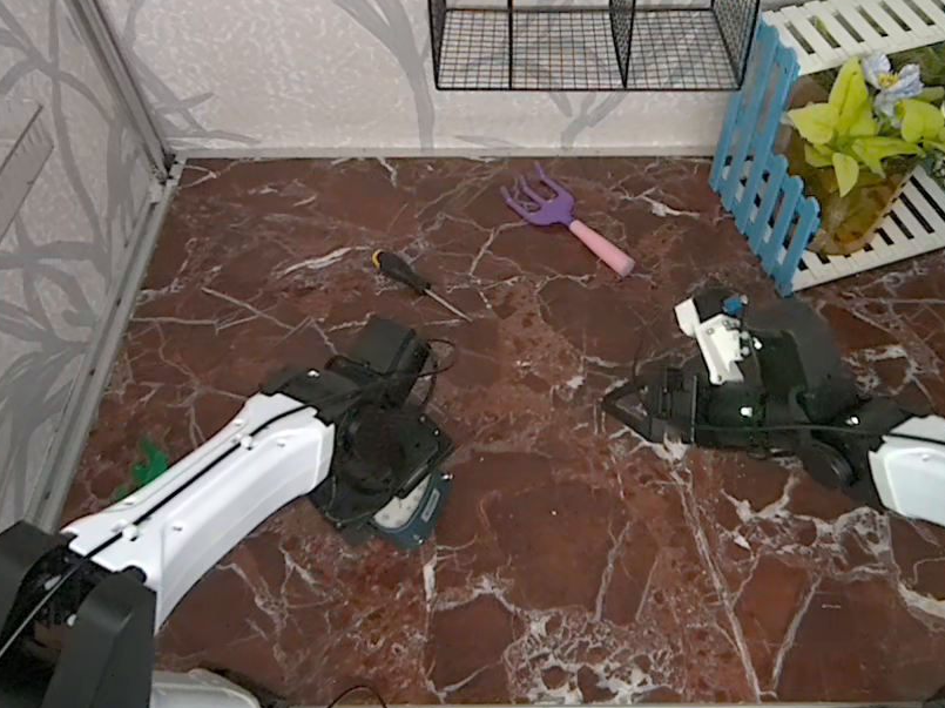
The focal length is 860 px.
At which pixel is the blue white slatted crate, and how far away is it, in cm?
(760, 168), 105.3 cm
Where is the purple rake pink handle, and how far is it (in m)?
(549, 203), 1.181 m
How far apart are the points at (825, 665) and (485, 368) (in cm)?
46.0
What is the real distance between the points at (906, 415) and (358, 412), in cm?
40.7
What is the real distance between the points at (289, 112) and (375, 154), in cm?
13.2
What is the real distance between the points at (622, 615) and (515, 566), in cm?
11.5
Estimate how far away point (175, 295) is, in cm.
108.3
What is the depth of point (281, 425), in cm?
58.2
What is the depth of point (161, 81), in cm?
116.8
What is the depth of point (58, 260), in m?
1.034
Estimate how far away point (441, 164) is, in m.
1.226
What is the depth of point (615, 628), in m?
0.831
